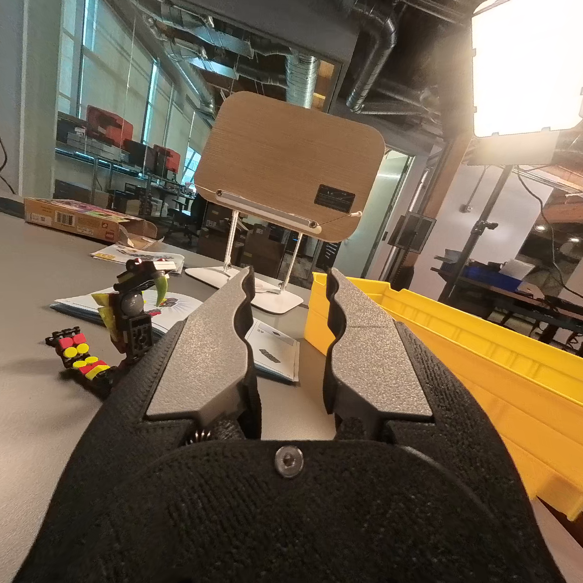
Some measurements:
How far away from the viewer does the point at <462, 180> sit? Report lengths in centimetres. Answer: 434.7 centimetres
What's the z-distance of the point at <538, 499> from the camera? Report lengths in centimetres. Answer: 21.7 centimetres
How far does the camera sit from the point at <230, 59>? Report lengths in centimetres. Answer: 360.0 centimetres
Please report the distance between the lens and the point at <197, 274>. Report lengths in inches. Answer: 19.2 inches
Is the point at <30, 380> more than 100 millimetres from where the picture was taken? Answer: Yep
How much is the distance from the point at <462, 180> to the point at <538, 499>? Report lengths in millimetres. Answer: 5448 millimetres
